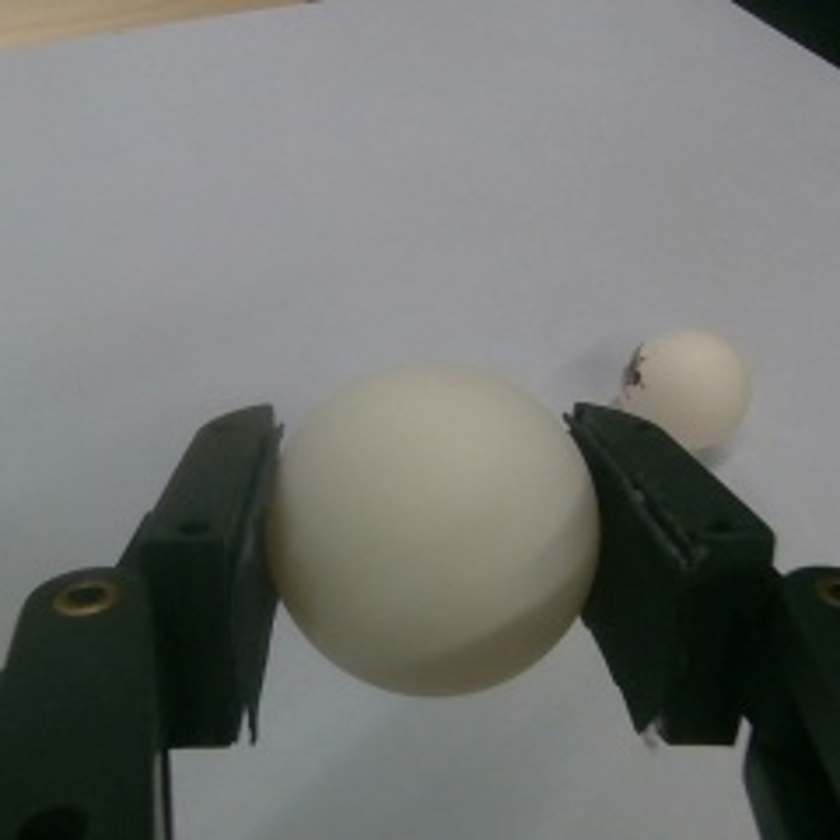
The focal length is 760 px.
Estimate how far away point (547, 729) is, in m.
0.195
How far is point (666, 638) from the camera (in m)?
0.071
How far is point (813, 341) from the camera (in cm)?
30.7
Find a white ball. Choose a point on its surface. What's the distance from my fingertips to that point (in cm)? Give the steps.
Where the fingertips would meet: at (415, 470), depth ≈ 11.4 cm
White ball: at (687, 376), depth ≈ 23.2 cm
Forward = object depth - fingertip depth = 23.2 - 11.4 = 11.8 cm
Right of the fingertips ≈ 9.4 cm
Down from the fingertips ≈ -2.1 cm
Straight-line distance = √(forward² + right² + down²) = √(11.8² + 9.4² + (-2.1)²) = 15.2 cm
